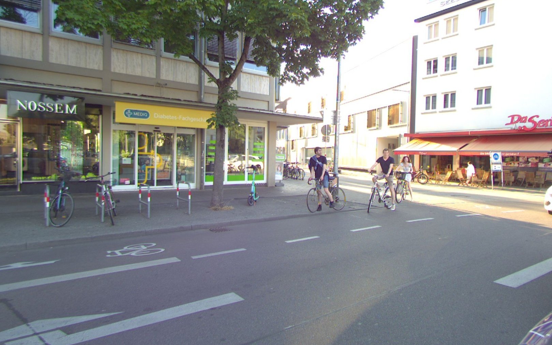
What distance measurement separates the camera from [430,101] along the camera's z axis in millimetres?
28254

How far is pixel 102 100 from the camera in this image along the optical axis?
1093 cm

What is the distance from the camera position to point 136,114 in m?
10.9

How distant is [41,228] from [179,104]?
5995mm

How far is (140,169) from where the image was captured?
1315 cm

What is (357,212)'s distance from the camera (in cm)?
993

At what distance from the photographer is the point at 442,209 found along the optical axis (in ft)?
34.4

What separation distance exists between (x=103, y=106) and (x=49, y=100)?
230 cm

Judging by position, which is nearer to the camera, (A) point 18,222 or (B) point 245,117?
(A) point 18,222

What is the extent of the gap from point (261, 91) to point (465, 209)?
951cm

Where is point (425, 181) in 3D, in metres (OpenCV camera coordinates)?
(10.11, 0.58, 23.27)

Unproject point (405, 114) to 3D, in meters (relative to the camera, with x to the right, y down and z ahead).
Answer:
(11.53, -4.96, 30.39)

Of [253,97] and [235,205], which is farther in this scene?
[253,97]

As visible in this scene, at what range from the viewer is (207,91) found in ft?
46.3

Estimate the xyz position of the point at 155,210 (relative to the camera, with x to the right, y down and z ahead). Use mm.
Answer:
(-3280, 983, 9158)

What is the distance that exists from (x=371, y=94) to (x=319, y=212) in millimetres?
28698

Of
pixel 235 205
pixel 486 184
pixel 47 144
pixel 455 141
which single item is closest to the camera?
pixel 235 205

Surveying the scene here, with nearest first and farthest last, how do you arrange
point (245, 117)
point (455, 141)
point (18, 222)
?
point (18, 222)
point (245, 117)
point (455, 141)

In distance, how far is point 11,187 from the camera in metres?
10.7

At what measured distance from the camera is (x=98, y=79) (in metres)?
11.6

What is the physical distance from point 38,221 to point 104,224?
1490mm

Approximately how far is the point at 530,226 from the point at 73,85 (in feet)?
40.5

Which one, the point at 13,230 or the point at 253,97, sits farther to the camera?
the point at 253,97
